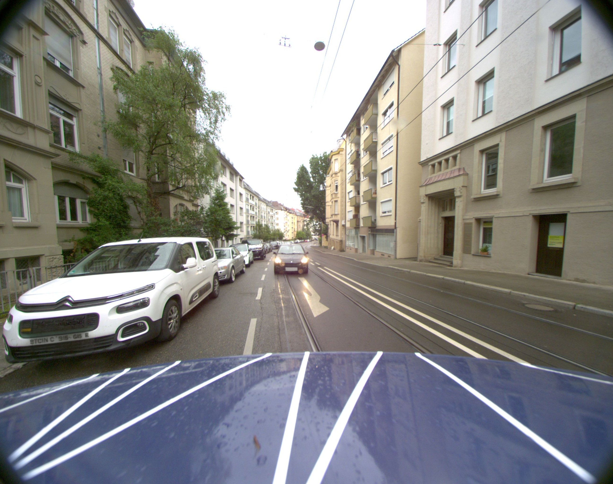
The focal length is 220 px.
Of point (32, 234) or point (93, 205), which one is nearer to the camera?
point (32, 234)

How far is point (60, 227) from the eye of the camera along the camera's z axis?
9.25 meters

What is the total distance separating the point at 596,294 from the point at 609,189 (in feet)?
10.0

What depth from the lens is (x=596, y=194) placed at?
644cm

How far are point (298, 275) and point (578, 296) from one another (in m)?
8.88

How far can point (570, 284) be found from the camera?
6.99 metres

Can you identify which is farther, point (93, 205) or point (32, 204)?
point (93, 205)

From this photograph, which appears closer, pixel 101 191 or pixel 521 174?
pixel 521 174

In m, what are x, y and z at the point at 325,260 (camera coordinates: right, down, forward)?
(1.49, 1.39, 18.58)

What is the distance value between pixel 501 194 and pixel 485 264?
3.09 m

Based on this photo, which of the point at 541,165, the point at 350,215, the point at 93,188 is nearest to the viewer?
the point at 541,165

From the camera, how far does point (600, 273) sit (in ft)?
20.8

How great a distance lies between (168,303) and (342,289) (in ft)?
17.4

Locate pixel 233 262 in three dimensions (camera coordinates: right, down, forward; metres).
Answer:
(-3.16, 0.77, 9.17)

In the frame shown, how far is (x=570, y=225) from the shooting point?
22.8ft

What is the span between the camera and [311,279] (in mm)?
9570

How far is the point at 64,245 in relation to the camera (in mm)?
9388

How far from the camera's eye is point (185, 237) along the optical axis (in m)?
13.0

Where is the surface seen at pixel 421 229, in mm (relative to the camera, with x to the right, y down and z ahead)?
(7331, -993, 13915)

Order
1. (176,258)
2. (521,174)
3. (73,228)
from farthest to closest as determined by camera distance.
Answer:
(73,228) > (521,174) > (176,258)

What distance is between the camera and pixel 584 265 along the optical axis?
663 cm

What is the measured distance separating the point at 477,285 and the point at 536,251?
309 centimetres

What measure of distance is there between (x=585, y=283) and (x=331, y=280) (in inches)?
314
